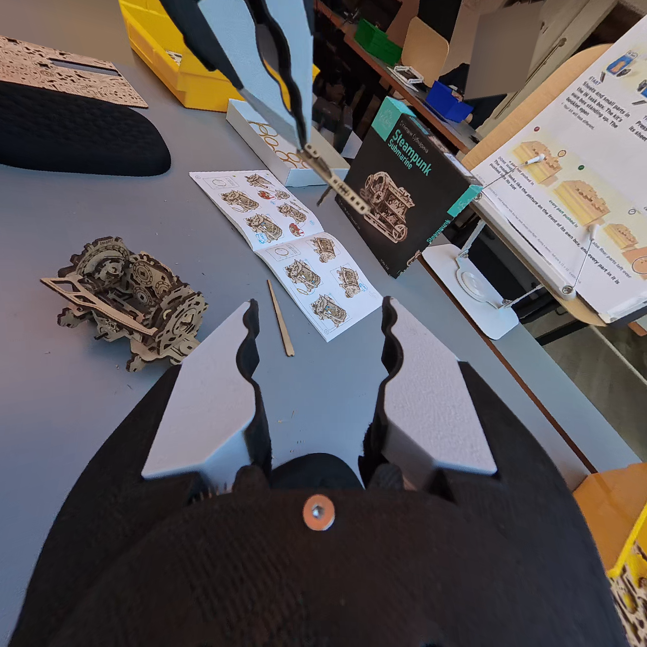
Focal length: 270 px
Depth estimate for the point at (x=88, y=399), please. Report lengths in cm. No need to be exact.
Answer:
Roughly 20 cm from the viewpoint.
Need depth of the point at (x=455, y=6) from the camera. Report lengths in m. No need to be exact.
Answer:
Maybe 1.44 m.
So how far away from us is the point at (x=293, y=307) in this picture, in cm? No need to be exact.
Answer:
About 33 cm from the camera.
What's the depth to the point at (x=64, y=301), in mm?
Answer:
Close to 227 mm.
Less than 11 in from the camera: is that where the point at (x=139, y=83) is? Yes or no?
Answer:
No
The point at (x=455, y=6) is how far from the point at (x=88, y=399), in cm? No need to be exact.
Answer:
About 230 cm.
